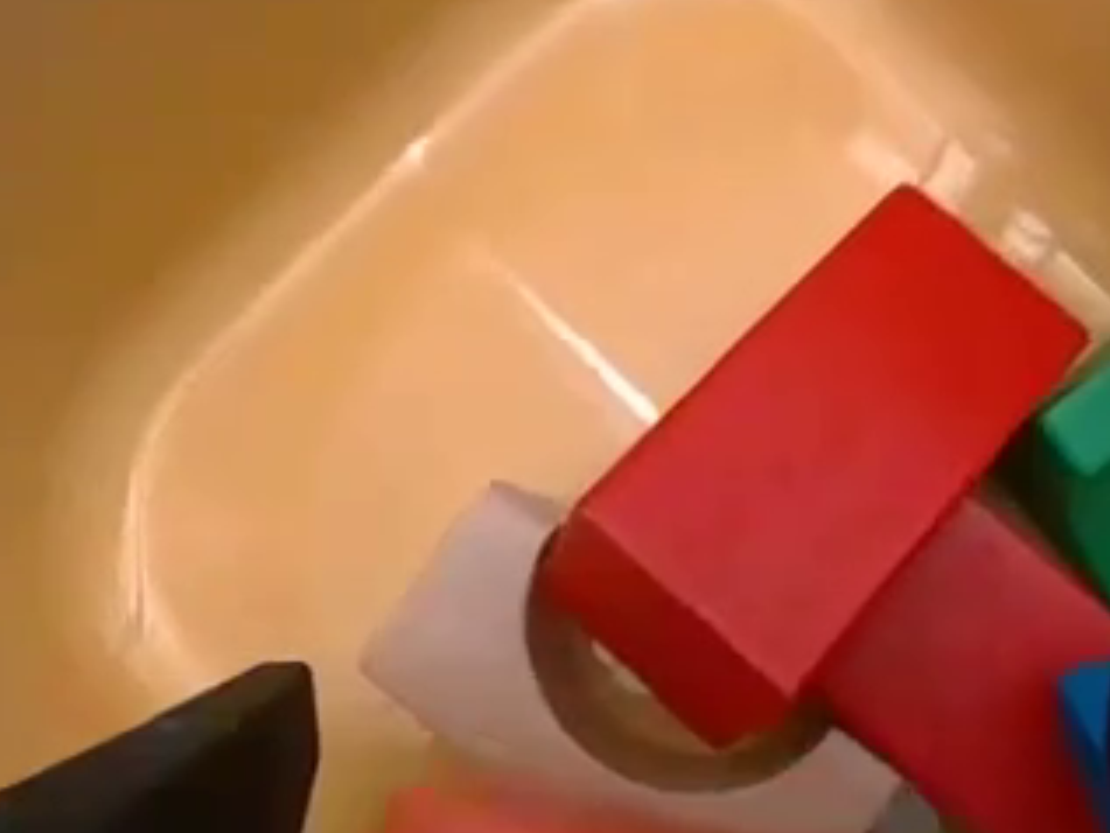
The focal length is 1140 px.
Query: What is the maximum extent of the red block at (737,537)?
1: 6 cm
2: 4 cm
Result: 1
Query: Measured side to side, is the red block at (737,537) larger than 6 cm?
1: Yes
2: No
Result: 2
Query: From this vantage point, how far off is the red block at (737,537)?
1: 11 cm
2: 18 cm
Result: 1
